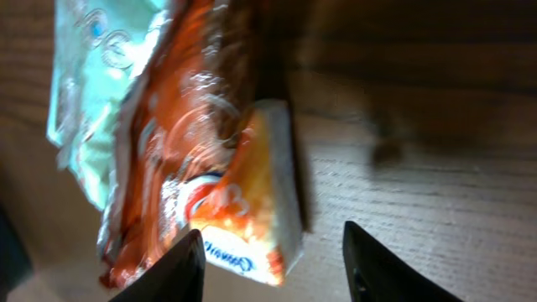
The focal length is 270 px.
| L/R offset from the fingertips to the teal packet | left: 0.062 m |
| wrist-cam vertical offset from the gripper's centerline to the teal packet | up: 0.070 m |
